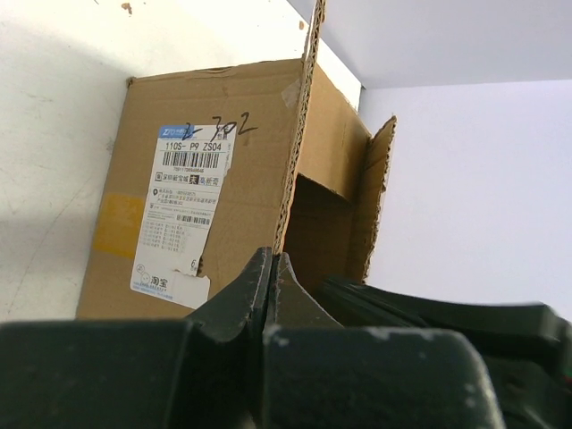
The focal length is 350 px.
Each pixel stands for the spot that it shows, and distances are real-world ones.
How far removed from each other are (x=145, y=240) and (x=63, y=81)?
133mm

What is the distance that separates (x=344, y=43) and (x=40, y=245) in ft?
2.008

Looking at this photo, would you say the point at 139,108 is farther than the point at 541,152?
No

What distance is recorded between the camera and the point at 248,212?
0.221 m

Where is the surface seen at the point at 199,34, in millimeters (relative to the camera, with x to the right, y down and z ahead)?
(-90, -196, 371)

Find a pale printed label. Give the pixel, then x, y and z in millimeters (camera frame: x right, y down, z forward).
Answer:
(183, 210), at (-71, -6, 249)

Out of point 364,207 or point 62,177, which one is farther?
point 364,207

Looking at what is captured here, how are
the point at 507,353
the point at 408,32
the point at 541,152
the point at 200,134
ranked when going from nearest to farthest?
the point at 507,353 → the point at 200,134 → the point at 408,32 → the point at 541,152

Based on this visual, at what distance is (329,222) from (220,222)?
0.512 feet

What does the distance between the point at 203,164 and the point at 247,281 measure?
158 mm

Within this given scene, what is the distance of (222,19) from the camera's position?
397 mm

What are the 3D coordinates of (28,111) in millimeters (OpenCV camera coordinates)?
(-178, -75, 241)

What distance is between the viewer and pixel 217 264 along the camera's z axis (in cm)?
22.9

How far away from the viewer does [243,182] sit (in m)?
0.225

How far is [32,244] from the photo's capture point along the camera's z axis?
255 millimetres

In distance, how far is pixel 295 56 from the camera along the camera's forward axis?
0.550m

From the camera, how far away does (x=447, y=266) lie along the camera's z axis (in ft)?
2.607

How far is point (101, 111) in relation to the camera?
0.287 m
